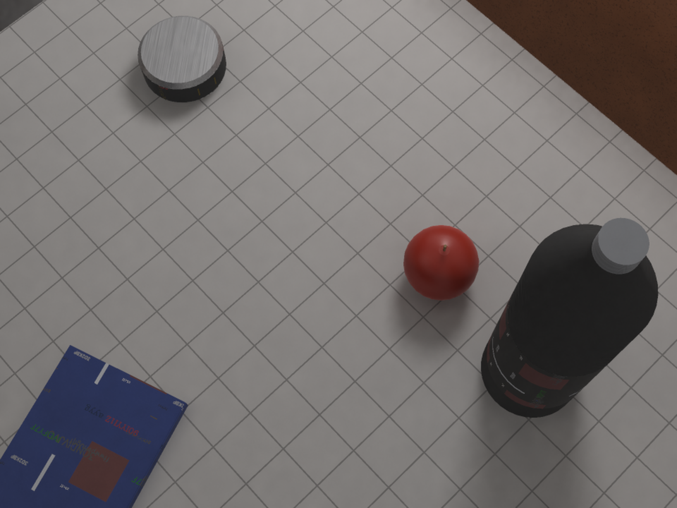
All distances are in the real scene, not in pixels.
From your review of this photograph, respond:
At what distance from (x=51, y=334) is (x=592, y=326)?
1.645ft

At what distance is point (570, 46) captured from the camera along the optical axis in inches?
41.17

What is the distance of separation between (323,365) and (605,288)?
334mm

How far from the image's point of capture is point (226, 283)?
2.872ft

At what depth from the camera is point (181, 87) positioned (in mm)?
915

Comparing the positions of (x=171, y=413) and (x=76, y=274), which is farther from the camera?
(x=76, y=274)

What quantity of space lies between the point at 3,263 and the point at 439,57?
1.563 feet

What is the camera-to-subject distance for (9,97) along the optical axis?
950mm

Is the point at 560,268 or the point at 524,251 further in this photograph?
the point at 524,251

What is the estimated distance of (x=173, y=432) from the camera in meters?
0.826

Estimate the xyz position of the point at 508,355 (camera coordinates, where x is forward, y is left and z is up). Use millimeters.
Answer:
(723, -131, -78)

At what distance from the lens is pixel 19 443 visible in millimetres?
813

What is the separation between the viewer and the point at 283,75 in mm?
955

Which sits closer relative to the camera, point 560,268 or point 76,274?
point 560,268

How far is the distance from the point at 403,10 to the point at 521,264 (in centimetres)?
30.4

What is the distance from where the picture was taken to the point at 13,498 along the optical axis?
79.6 centimetres

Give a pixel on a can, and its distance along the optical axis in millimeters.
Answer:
[182,58], 923 millimeters

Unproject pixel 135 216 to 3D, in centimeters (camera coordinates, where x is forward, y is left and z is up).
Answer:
(90.1, 19.6, 3.6)
